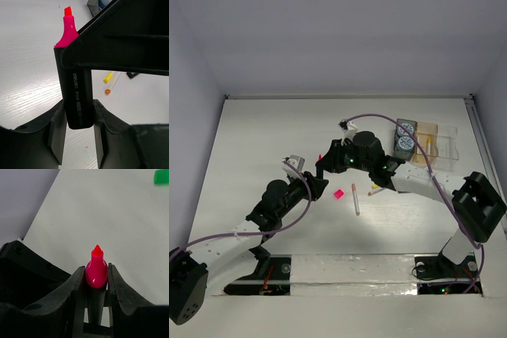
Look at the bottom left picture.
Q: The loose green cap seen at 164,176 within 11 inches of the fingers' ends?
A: Yes.
